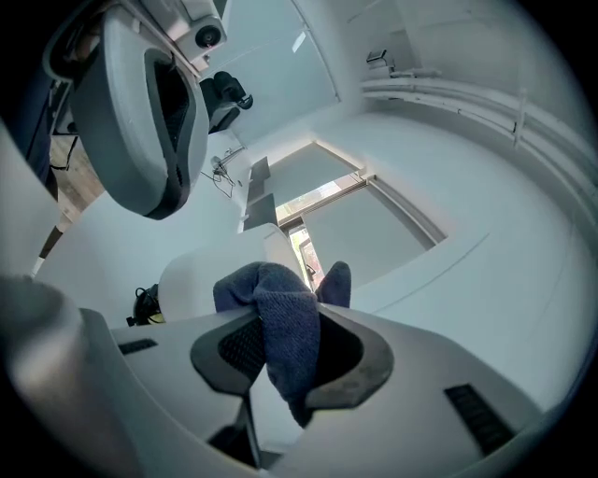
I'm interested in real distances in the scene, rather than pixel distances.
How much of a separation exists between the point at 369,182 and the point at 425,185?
0.456 m

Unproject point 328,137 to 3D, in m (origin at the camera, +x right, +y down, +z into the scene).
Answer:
(0.365, -1.211, 1.507)

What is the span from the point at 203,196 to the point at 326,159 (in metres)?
1.307

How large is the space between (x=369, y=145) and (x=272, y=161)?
5.011 ft

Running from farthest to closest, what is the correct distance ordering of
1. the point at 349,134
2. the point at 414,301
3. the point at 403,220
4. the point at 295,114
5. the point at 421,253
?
the point at 295,114 > the point at 349,134 > the point at 403,220 > the point at 421,253 > the point at 414,301

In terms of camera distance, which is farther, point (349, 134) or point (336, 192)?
point (349, 134)

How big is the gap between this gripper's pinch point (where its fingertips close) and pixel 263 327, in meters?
0.030

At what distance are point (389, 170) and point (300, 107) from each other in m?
1.759

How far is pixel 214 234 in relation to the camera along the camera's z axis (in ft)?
1.998

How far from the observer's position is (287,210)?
124.4 centimetres

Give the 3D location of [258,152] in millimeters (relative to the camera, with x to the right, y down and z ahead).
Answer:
(-627, -1305, 1967)

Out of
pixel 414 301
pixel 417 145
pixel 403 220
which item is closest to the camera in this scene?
pixel 414 301

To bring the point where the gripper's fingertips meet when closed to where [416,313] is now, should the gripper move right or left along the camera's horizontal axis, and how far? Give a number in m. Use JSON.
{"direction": "right", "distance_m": 0.384}

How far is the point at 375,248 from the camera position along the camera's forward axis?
2.274 ft

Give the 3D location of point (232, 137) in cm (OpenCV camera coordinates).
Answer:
(-88.3, -131.3, 155.1)

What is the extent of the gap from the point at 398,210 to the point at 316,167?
0.955 metres

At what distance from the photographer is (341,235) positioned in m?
0.838

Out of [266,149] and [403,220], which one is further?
[266,149]

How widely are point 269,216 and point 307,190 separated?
0.508 metres

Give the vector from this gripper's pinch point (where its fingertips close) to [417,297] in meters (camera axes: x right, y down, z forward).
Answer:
(0.401, 0.151, 0.260)

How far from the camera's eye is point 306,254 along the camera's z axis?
124.8cm

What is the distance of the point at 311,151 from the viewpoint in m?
1.746

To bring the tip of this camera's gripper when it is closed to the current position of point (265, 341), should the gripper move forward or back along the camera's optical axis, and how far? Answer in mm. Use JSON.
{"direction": "back", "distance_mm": 25}

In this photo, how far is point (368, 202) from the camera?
2.972 ft

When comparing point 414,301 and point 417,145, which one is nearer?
point 414,301

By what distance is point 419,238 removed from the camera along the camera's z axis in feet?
1.993

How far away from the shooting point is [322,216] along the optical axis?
3.335 feet
